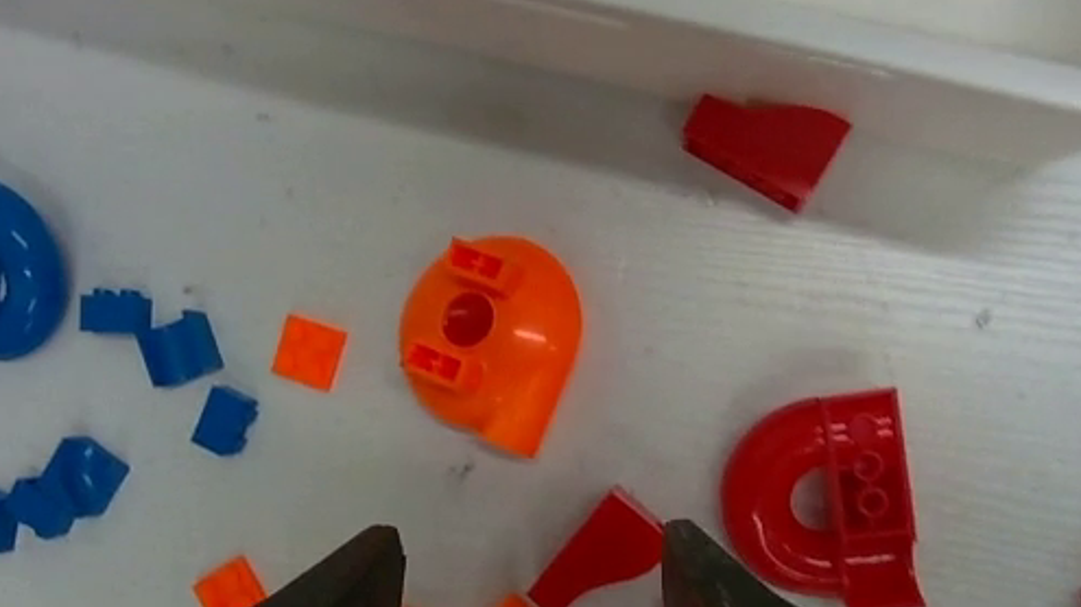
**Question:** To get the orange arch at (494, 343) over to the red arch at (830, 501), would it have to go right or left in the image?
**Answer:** right

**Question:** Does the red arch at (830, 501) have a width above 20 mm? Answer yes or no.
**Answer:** yes

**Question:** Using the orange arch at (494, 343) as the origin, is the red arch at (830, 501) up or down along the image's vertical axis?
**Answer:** down

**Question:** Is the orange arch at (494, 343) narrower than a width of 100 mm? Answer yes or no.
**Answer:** yes

